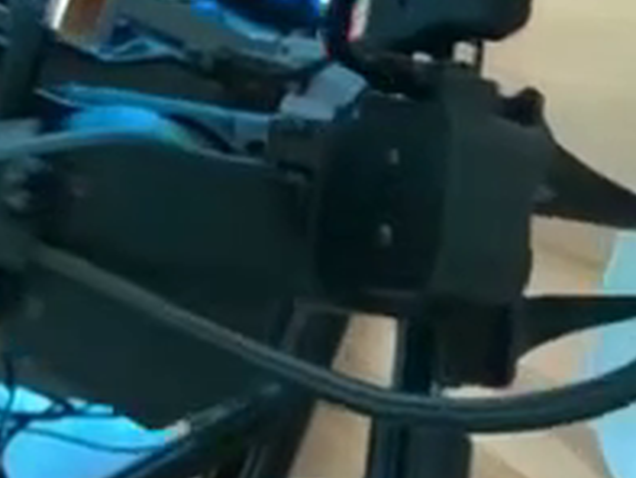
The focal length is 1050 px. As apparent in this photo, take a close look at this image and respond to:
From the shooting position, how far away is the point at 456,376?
0.30 metres

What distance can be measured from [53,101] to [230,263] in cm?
6.5

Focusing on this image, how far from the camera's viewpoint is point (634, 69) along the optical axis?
479mm

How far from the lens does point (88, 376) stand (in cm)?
22.1

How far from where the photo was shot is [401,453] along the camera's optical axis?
0.30 meters

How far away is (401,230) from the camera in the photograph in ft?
0.83

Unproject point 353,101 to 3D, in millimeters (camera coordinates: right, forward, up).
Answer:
(10, 271, 34)

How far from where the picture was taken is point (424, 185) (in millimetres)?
250

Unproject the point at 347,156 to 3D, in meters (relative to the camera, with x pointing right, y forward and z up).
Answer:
(0.008, 0.271, 0.020)

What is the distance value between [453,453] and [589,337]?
17.0 cm

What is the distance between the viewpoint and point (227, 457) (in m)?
0.63

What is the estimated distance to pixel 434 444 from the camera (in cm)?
29.8

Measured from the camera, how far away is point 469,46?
0.32 meters

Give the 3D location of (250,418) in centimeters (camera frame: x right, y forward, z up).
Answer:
(-3.9, 63.1, -10.8)
